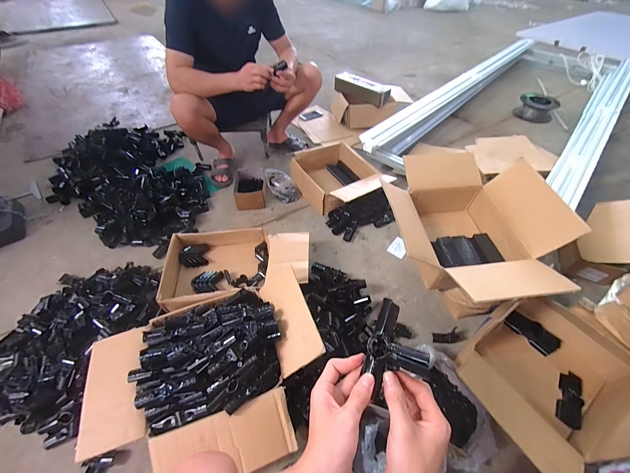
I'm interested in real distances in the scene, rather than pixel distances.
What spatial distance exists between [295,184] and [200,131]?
1.542 ft

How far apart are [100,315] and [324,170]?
1097 millimetres

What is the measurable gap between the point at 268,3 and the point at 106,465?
1.580m

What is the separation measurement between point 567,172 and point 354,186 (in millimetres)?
873

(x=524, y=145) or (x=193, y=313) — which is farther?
(x=524, y=145)

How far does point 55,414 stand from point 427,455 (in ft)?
2.987

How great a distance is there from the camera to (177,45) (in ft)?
3.482

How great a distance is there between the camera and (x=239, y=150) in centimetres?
162.2

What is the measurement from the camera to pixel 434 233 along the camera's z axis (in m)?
0.939

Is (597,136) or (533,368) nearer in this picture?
(533,368)

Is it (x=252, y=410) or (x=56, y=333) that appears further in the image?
(x=56, y=333)

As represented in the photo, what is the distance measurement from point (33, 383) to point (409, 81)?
9.011 ft

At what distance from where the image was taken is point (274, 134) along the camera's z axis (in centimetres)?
148.6

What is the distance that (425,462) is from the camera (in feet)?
0.956

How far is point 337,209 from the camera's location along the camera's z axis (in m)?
1.187

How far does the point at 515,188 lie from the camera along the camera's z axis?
2.691ft

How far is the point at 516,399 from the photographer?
63.6cm

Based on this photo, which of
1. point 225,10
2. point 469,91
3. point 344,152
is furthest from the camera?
point 469,91

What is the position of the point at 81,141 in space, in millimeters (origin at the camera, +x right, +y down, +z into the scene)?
(-1245, -507, 1427)

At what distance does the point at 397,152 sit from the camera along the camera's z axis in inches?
55.43

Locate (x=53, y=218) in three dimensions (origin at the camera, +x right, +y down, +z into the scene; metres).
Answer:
(-1.145, -0.079, 1.170)

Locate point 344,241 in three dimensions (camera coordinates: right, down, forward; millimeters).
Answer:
(122, 20, 1118)

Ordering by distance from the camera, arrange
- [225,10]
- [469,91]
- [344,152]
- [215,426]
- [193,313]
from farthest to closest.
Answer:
[469,91], [344,152], [225,10], [193,313], [215,426]
